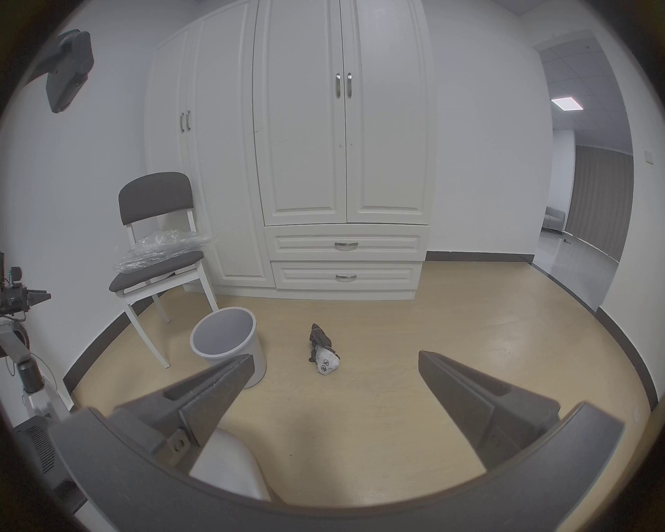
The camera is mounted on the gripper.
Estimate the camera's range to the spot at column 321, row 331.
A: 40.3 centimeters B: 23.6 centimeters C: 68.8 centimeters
C
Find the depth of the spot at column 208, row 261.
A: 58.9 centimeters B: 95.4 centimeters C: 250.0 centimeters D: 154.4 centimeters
B
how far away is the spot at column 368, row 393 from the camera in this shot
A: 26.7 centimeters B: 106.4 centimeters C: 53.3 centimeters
C
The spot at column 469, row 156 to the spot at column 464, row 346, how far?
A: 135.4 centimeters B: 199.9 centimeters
A
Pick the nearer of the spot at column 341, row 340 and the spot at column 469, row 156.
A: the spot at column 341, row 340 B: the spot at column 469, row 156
A
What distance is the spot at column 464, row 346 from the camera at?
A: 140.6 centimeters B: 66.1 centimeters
B
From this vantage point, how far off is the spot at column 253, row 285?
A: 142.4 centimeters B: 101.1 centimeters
B
